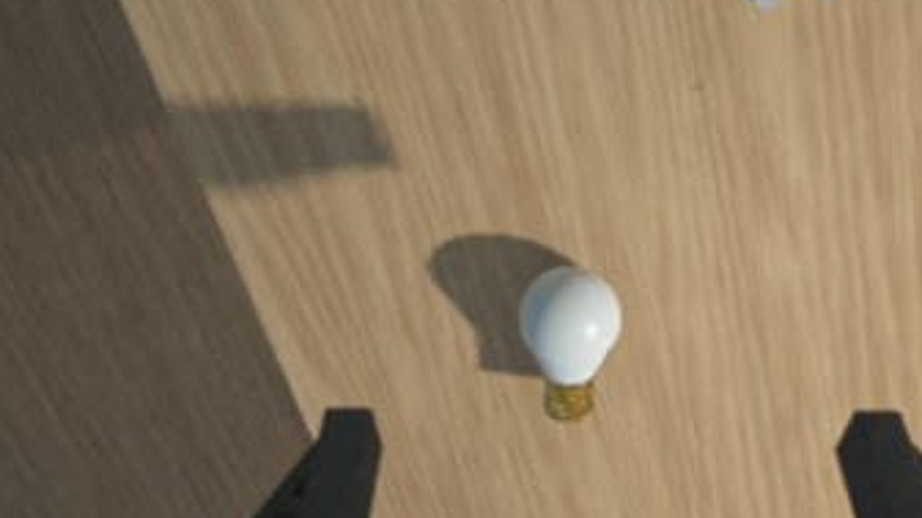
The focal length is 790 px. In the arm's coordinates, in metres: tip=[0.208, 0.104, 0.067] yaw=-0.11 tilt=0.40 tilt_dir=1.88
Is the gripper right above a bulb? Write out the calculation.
Bulb: at (569, 335)
Where the gripper would land: (643, 235)
Error right in the picture ≈ -0.016 m
Error up in the picture ≈ -0.017 m
Picture right, in the arm's axes = (cos(yaw), sin(yaw)) = (cos(-0.11), sin(-0.11)) = (0.994, -0.110)
Picture up, in the arm's axes = (-sin(yaw), cos(yaw)) = (0.110, 0.994)
Move = error right · picture right + error up · picture up = -0.016 · (0.994, -0.110) + (-0.017) · (0.110, 0.994) = (-0.018, -0.015) m
New position = tip + move = (0.208, 0.104) + (-0.018, -0.015) = (0.190, 0.089) m
Distance to move = √((-0.018)² + (-0.015)²) = 0.023 m
Lined up (within 0.02 m)? 0.023 ≥ 0.02, so no
